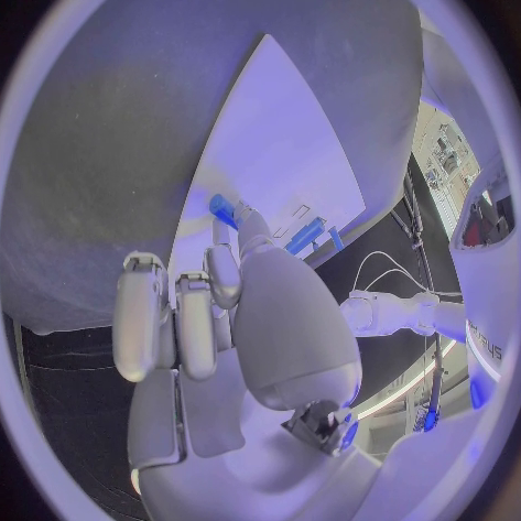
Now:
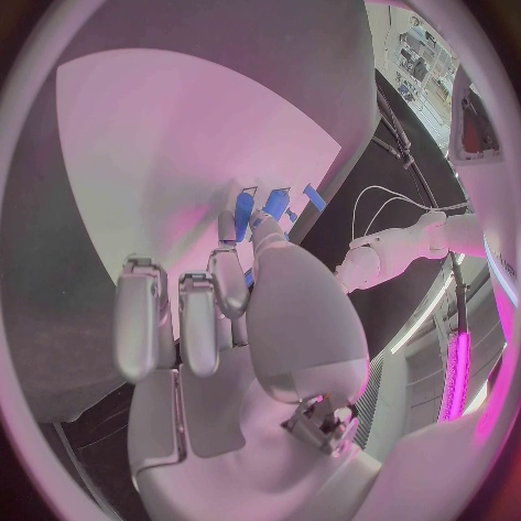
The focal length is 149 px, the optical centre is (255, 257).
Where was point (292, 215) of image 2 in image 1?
[315, 245]
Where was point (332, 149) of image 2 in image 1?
[359, 205]
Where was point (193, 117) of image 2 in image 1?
[303, 142]
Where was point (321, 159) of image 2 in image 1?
[349, 210]
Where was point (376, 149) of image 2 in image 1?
[391, 222]
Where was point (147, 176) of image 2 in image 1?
[262, 158]
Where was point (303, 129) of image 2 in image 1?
[348, 183]
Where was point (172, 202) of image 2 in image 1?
[262, 185]
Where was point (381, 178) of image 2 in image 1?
[390, 249]
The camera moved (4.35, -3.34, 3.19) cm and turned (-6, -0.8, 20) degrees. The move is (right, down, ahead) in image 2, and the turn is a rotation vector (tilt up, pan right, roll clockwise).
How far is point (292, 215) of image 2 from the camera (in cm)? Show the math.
In image 1: (315, 245)
Lens distortion: too large to triangulate
Depth ≈ 23.9 cm
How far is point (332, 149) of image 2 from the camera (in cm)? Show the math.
In image 1: (359, 205)
Lens distortion: too large to triangulate
Depth ≈ 21.8 cm
